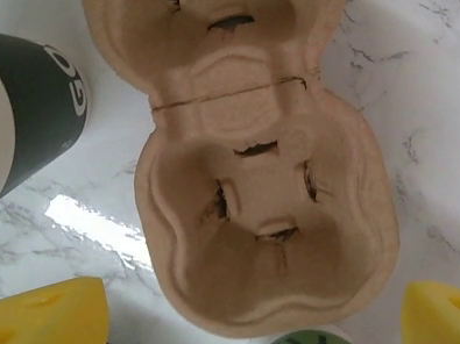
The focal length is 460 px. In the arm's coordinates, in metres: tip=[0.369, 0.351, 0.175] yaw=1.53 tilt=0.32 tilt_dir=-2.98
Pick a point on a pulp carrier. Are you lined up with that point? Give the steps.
Pulp carrier: at (228, 98)
Spot straight below the gripper: (273, 165)
Gap right in the image ≈ -0.016 m
Gap up in the image ≈ 0.035 m
Image right, in the arm's axes = (cos(yaw), sin(yaw)) = (cos(1.53), sin(1.53)) = (0.041, 0.999)
Image up, in the arm's axes = (-sin(yaw), cos(yaw)) = (-0.999, 0.041)
Move = gap right * image right + gap up * image up = -0.016 * (0.041, 0.999) + 0.035 * (-0.999, 0.041) = (-0.036, -0.015) m
New position = tip + move = (0.369, 0.351) + (-0.036, -0.015) = (0.333, 0.336) m
Length of the move = sqrt((-0.036)^2 + (-0.015)^2) = 0.039 m
Lined up (within 0.02 m)? 0.039 >= 0.02, so no
